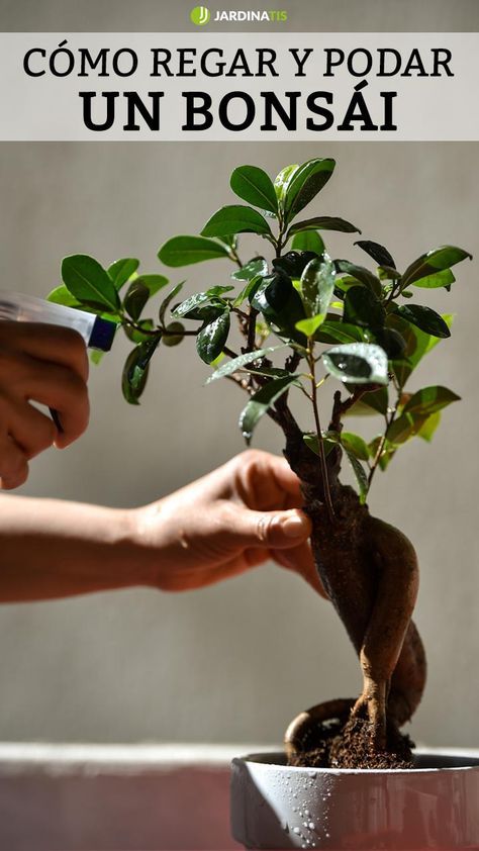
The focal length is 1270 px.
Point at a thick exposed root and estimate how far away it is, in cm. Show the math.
Pixel: (375, 636)
Edge pixels: (355, 494), (365, 765)
Size in pixels = sqrt((365 - 355)^2 + (765 - 494)^2) = 271 px
Actual size: about 19.3 cm
Distance = focal length * actual size / size in pixels = 1270 * 19.3 / 271 = 90.4 cm
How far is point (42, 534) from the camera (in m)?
1.201
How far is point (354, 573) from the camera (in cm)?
90.9
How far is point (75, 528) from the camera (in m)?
1.213
